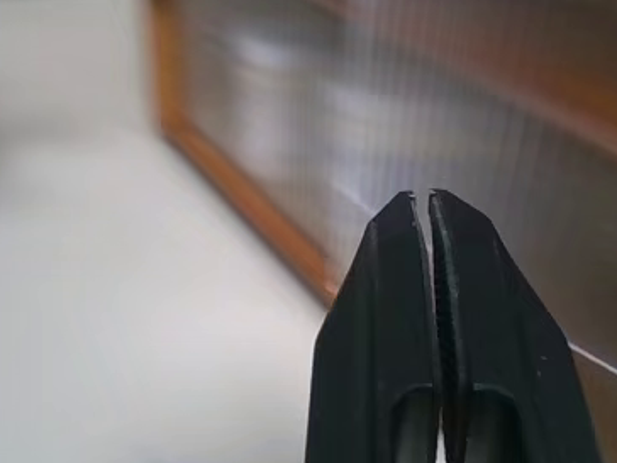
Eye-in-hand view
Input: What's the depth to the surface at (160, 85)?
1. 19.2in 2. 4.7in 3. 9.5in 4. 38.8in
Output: 1
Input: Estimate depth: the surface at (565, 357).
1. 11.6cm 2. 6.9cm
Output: 2
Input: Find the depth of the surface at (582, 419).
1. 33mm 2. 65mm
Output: 2
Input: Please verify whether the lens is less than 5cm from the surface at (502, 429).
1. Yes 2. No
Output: 2
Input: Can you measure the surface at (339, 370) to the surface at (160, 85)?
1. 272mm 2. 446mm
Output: 2
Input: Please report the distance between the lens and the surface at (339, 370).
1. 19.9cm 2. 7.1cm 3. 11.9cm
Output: 2
